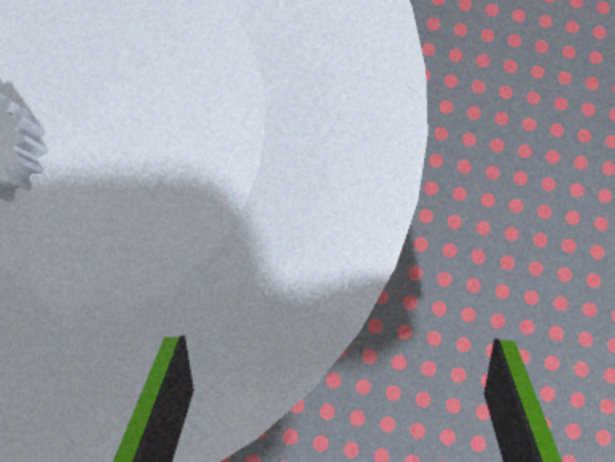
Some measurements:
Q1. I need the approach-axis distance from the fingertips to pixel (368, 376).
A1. 29mm

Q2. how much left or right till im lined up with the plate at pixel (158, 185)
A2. left: 57mm

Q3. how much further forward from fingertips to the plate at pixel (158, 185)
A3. 60mm

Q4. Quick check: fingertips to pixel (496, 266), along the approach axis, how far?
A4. 52mm

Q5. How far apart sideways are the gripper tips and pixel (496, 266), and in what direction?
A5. right: 50mm

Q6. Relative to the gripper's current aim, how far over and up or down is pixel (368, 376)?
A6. right: 9mm; down: 33mm

